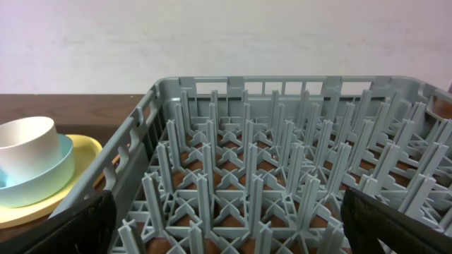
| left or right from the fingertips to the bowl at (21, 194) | Left. |
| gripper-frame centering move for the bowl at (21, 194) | Left: 9.8 in, down: 4.8 in. |
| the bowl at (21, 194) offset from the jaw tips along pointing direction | 5.7 in. |
